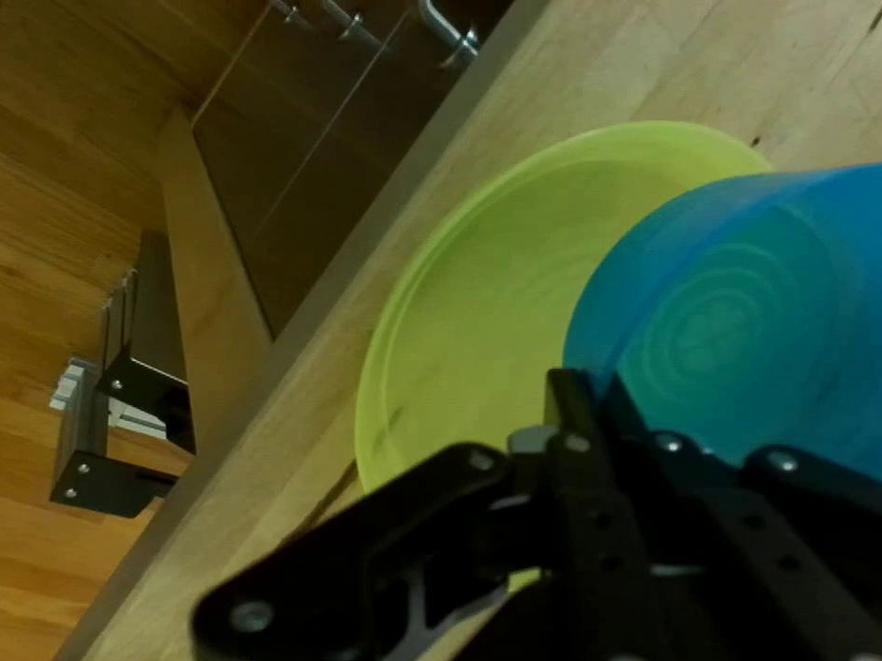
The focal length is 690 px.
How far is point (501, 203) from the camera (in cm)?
21.8
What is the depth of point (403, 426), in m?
0.241
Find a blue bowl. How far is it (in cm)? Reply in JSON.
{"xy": [824, 320], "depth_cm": 20.1}
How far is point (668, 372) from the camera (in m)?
0.208
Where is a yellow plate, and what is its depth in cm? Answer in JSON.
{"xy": [462, 347], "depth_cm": 23.7}
